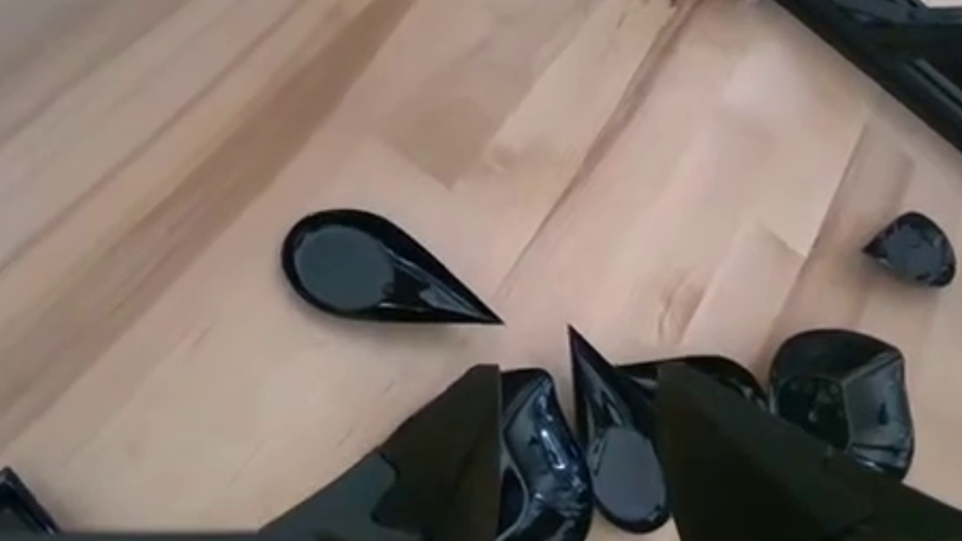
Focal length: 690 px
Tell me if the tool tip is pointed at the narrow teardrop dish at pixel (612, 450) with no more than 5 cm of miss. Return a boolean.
False

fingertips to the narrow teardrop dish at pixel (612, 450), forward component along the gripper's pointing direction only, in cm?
16.5 cm.

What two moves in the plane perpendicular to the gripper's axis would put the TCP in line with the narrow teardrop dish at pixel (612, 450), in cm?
Right 3.0 cm and down 11.9 cm.

